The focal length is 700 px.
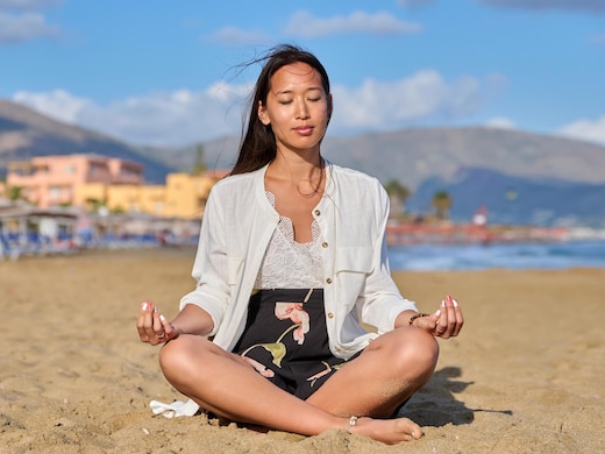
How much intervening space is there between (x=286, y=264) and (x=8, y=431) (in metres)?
1.11

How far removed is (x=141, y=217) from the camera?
40.1m

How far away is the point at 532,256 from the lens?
31265 mm

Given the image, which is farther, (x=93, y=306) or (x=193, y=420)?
(x=93, y=306)

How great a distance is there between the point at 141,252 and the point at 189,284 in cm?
1908

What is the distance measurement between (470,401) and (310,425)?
129 cm

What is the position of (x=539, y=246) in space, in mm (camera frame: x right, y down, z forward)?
(16990, 1376, 50854)

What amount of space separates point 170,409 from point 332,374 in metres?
0.65

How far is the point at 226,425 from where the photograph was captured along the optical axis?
99.7 inches

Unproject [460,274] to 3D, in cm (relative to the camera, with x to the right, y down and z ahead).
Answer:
(364, 109, 1634)

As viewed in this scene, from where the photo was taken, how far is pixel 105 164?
6685 centimetres

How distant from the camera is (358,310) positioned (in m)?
2.74

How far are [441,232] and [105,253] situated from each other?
53170 mm

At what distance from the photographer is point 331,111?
280 cm

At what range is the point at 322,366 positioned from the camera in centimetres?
259

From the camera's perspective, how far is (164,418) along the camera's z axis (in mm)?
2681

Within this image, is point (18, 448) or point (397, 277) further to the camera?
point (397, 277)

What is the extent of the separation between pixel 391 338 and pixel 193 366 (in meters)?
0.66

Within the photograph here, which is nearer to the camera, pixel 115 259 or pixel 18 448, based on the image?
pixel 18 448

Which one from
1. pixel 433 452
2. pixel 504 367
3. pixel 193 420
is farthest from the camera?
pixel 504 367

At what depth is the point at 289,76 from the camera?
269 centimetres

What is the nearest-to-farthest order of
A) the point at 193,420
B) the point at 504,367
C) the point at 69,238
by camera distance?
the point at 193,420, the point at 504,367, the point at 69,238

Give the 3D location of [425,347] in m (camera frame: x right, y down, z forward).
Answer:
(0.39, 0.38, 2.26)
